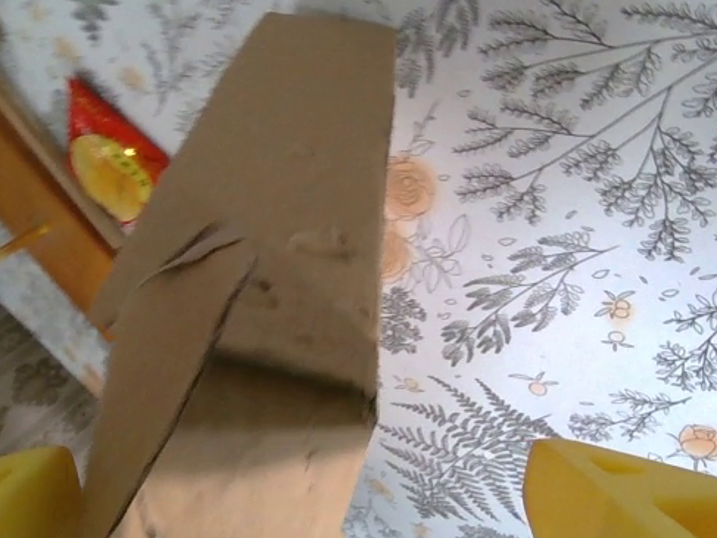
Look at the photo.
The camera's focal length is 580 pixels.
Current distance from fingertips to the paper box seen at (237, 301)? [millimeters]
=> Roughly 32 mm.
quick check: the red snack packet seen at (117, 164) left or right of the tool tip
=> Left.
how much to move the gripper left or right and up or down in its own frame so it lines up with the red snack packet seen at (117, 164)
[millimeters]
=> Left 109 mm, down 29 mm.
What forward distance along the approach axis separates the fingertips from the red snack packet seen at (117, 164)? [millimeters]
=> Roughly 276 mm.
